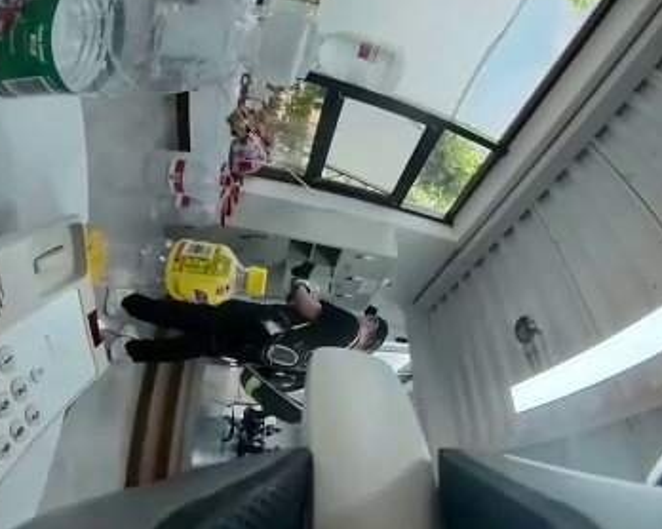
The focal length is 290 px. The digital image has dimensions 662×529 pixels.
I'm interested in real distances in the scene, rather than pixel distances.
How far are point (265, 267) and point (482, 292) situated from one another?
213.5 cm

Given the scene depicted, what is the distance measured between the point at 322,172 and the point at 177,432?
2633 millimetres

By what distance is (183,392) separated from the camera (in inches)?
89.42

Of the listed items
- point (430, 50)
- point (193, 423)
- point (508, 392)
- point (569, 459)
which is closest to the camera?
point (569, 459)

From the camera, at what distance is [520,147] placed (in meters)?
2.09

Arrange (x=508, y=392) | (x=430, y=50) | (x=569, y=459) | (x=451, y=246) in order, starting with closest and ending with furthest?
(x=569, y=459) → (x=430, y=50) → (x=508, y=392) → (x=451, y=246)

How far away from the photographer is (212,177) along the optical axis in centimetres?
171.6

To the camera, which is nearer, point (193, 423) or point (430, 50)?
point (430, 50)

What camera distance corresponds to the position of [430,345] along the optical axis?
10.813ft

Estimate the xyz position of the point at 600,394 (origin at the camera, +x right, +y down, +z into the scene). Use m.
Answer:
(1.714, 0.788, 1.221)

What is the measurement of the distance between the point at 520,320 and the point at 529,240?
914 mm

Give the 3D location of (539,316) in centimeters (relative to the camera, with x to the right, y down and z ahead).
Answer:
(167.0, 38.2, 190.3)

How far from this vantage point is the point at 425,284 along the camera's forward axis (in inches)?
133.18

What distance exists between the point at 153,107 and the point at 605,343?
2.85m

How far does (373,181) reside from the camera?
273.6 centimetres

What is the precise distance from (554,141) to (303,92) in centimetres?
199.6

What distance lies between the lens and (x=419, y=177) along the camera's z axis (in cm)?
265.3

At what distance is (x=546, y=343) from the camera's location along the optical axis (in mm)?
1769

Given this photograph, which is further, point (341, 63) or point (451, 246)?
point (451, 246)

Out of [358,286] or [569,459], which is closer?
[569,459]

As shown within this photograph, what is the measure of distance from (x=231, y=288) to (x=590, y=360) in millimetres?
1778

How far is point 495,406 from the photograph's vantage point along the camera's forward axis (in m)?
2.10

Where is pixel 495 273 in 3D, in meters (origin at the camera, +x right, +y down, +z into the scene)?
(1.623, 0.050, 2.548)
